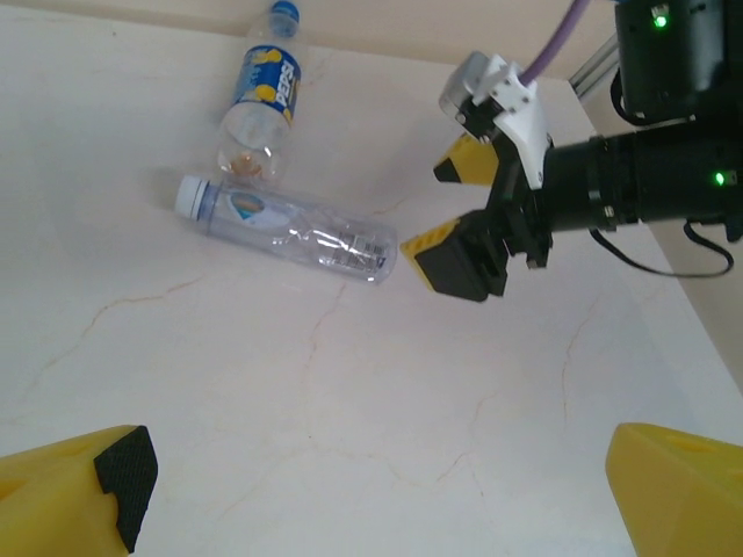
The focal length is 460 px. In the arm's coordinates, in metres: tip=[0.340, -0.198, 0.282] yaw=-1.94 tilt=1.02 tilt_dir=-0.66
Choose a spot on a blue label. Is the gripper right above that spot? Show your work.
Blue label: pixel (265, 94)
Going straight down, the gripper lands at: (215, 506)
Offset right in the picture: about -0.018 m (measured parallel to the ground, though from here the point appears right of the landing spot)
Offset up in the picture: about 0.315 m
Picture right, in the arm's axes = (cos(yaw), sin(yaw)) = (cos(-1.94), sin(-1.94)) = (-0.361, -0.933)
Picture up, in the arm's axes = (-sin(yaw), cos(yaw)) = (0.933, -0.361)
Move = offset right * picture right + offset up * picture up = -0.018 * (-0.361, -0.933) + 0.315 * (0.933, -0.361) = (0.300, -0.097) m
Target = tip + move = (0.340, -0.198) + (0.300, -0.097) = (0.640, -0.295) m
Length of the move = sqrt(0.300^2 + (-0.097)^2) = 0.315 m
Lined up (within 0.02 m)? 0.315 >= 0.02, so no
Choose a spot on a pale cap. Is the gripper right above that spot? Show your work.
Pale cap: pixel (188, 196)
Going straight down, the gripper lands at: (215, 506)
Offset right in the picture: about -0.059 m
Offset up in the picture: about 0.208 m
Picture right, in the arm's axes = (cos(yaw), sin(yaw)) = (cos(-1.94), sin(-1.94)) = (-0.361, -0.933)
Picture up, in the arm's axes = (-sin(yaw), cos(yaw)) = (0.933, -0.361)
Move = offset right * picture right + offset up * picture up = -0.059 * (-0.361, -0.933) + 0.208 * (0.933, -0.361) = (0.215, -0.020) m
Target = tip + move = (0.340, -0.198) + (0.215, -0.020) = (0.555, -0.218) m
Length of the move = sqrt(0.215^2 + (-0.020)^2) = 0.216 m
Lined up (within 0.02 m)? 0.216 >= 0.02, so no
